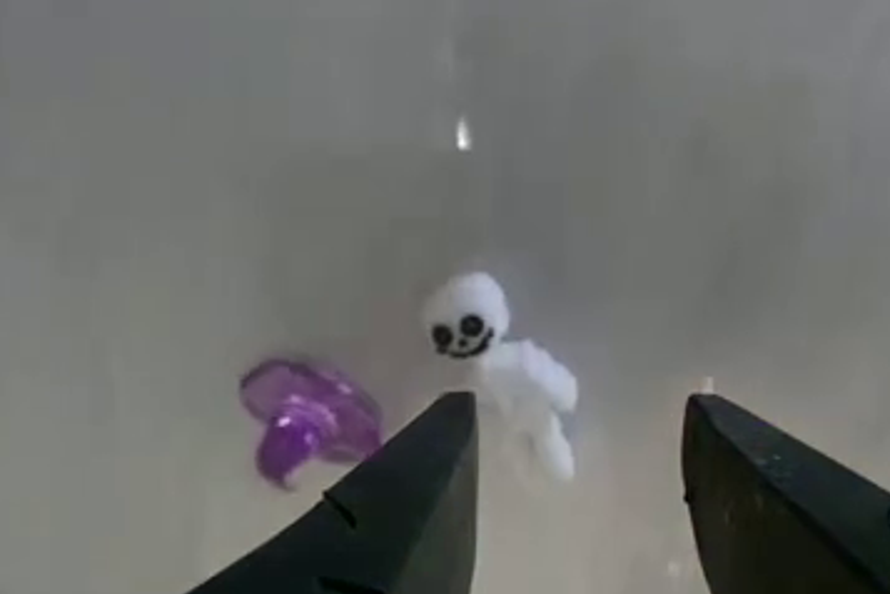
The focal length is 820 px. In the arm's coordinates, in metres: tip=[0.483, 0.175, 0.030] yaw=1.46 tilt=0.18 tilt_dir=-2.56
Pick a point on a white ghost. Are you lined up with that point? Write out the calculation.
White ghost: pixel (507, 368)
Going straight down, the gripper lands at: (607, 389)
Error right in the image ~ -0.016 m
Error up in the image ~ 0.003 m
Image right, in the arm's axes = (cos(yaw), sin(yaw)) = (cos(1.46), sin(1.46)) = (0.111, 0.994)
Image up, in the arm's axes = (-sin(yaw), cos(yaw)) = (-0.994, 0.111)
Move = error right * image right + error up * image up = -0.016 * (0.111, 0.994) + 0.003 * (-0.994, 0.111) = (-0.005, -0.016) m
Target = tip + move = (0.483, 0.175) + (-0.005, -0.016) = (0.478, 0.159) m
Distance to move = sqrt((-0.005)**2 + (-0.016)**2) = 0.017 m
Lined up (within 0.02 m)? 0.017 < 0.02, so yes
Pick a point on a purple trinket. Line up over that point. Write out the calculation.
Purple trinket: pixel (302, 420)
Going straight down, the gripper lands at: (607, 389)
Error right in the image ~ -0.050 m
Error up in the image ~ -0.006 m
Image right, in the arm's axes = (cos(yaw), sin(yaw)) = (cos(1.46), sin(1.46)) = (0.111, 0.994)
Image up, in the arm's axes = (-sin(yaw), cos(yaw)) = (-0.994, 0.111)
Move = error right * image right + error up * image up = -0.050 * (0.111, 0.994) + (-0.006) * (-0.994, 0.111) = (0.000, -0.050) m
Target = tip + move = (0.483, 0.175) + (0.000, -0.050) = (0.483, 0.125) m
Distance to move = sqrt(0.000**2 + (-0.050)**2) = 0.050 m
Lined up already (within 0.02 m)? 0.050 >= 0.02, so no
